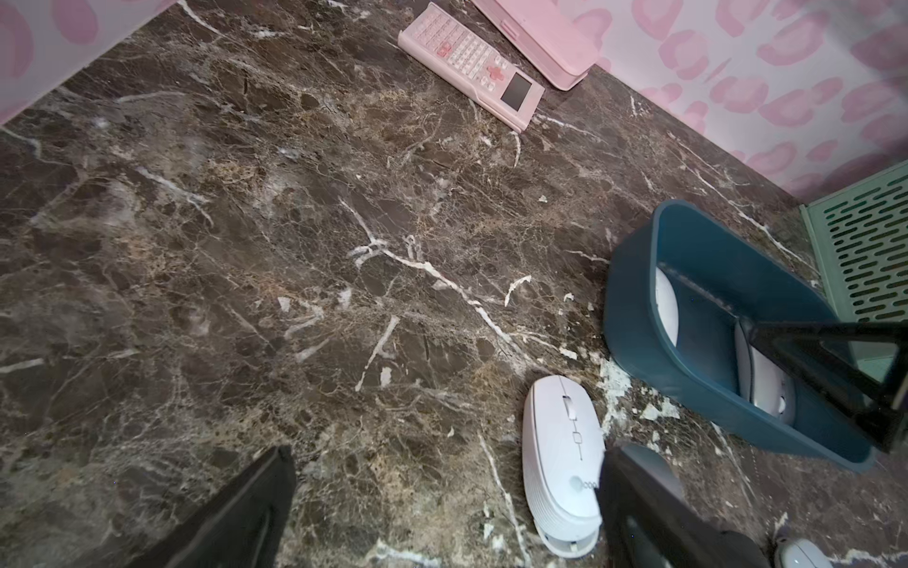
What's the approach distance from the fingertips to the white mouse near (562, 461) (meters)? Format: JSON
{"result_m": 0.075}
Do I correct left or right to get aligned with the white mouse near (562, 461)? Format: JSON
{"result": "right"}
